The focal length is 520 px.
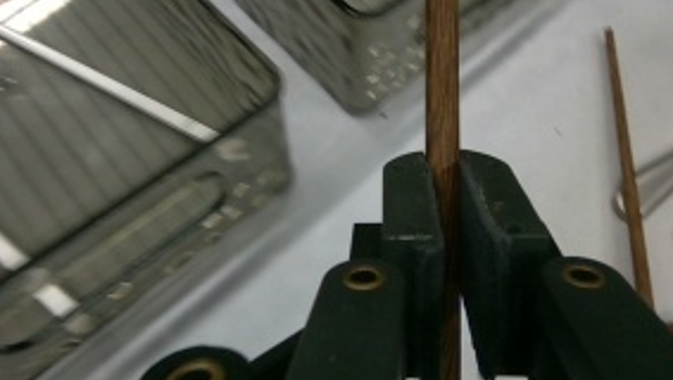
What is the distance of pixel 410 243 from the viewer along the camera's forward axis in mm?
74

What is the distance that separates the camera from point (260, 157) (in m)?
0.195

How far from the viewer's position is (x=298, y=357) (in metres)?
0.058

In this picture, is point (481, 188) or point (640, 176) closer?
point (481, 188)

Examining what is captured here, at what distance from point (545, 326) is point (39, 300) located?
0.156 metres

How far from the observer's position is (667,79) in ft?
0.840

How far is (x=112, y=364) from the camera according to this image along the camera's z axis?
21.5 cm

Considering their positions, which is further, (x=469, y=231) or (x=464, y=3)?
(x=464, y=3)

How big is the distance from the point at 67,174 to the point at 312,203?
108 millimetres

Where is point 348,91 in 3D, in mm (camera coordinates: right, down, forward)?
(6, -45, 233)

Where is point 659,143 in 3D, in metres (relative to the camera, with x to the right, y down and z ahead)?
(0.165, -0.023, 0.243)

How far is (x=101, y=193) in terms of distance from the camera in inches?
9.34

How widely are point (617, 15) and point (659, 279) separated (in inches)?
5.94

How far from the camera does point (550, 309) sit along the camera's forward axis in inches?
2.52

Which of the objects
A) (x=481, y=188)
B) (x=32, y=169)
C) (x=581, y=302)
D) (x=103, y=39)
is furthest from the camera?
(x=103, y=39)

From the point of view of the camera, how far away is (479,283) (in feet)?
0.265

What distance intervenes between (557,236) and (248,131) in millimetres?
146

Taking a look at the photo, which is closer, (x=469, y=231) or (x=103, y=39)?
(x=469, y=231)

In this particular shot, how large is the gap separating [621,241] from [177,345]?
19.8 cm

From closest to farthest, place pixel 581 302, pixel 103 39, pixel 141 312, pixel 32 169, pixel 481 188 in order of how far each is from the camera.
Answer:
pixel 581 302
pixel 481 188
pixel 141 312
pixel 32 169
pixel 103 39

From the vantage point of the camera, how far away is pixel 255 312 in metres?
0.220

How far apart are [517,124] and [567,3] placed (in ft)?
0.290

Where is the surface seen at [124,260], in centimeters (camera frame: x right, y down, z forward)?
(-7.1, 2.3, 18.6)
